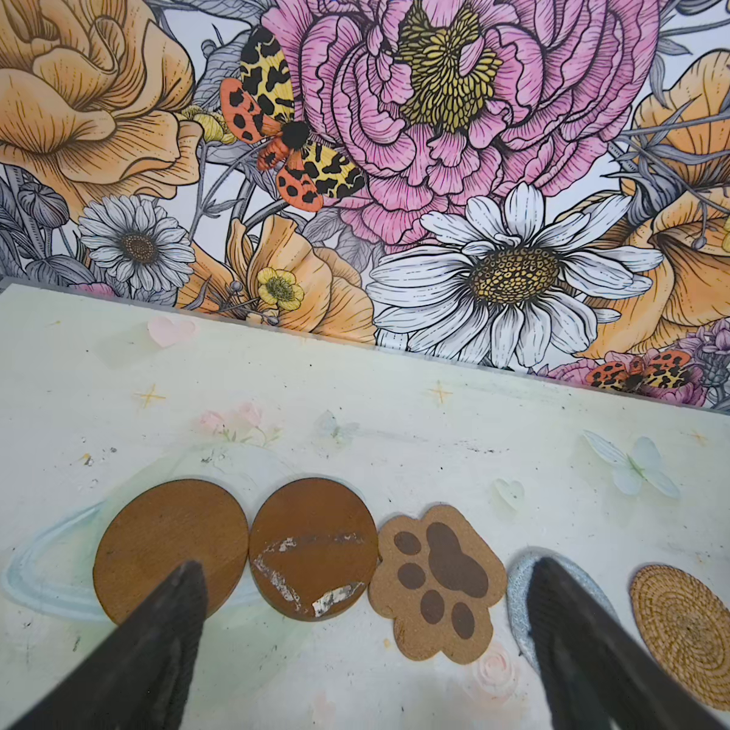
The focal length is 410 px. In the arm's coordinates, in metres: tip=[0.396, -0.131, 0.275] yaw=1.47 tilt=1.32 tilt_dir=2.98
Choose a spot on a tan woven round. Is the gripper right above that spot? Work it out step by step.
Tan woven round: pixel (690, 629)
Spot straight below the gripper: below the image
Offset right in the image ≈ 0.360 m
Offset up in the image ≈ 0.085 m
Image right, in the arm's axes = (cos(yaw), sin(yaw)) = (cos(1.47), sin(1.47)) = (0.101, 0.995)
Image up, in the arm's axes = (-sin(yaw), cos(yaw)) = (-0.995, 0.101)
Move = offset right × image right + offset up × image up = 0.360 × (0.101, 0.995) + 0.085 × (-0.995, 0.101) = (-0.048, 0.367) m
Goal = tip + move = (0.396, -0.131) + (-0.048, 0.367) = (0.348, 0.236) m
Length of the move = √((-0.048)² + 0.367²) = 0.370 m
Lined up (within 0.02 m)? 0.370 ≥ 0.02, so no
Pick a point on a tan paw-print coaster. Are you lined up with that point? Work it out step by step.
Tan paw-print coaster: pixel (438, 581)
Spot straight below the gripper: below the image
Offset right in the image ≈ 0.122 m
Offset up in the image ≈ 0.105 m
Image right, in the arm's axes = (cos(yaw), sin(yaw)) = (cos(1.47), sin(1.47)) = (0.101, 0.995)
Image up, in the arm's axes = (-sin(yaw), cos(yaw)) = (-0.995, 0.101)
Move = offset right × image right + offset up × image up = 0.122 × (0.101, 0.995) + 0.105 × (-0.995, 0.101) = (-0.092, 0.132) m
Goal = tip + move = (0.396, -0.131) + (-0.092, 0.132) = (0.304, 0.001) m
Length of the move = √((-0.092)² + 0.132²) = 0.161 m
Lined up (within 0.02 m)? 0.161 ≥ 0.02, so no
